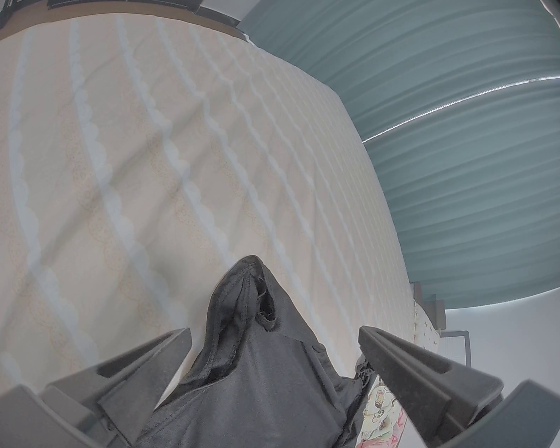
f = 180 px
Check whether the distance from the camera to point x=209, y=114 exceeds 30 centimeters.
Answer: no
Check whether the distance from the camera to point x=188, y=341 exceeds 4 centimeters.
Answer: yes
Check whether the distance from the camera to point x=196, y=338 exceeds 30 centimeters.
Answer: no
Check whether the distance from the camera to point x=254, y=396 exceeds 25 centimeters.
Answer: no
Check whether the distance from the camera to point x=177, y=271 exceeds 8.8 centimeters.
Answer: yes
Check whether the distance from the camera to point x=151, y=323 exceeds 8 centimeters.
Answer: yes
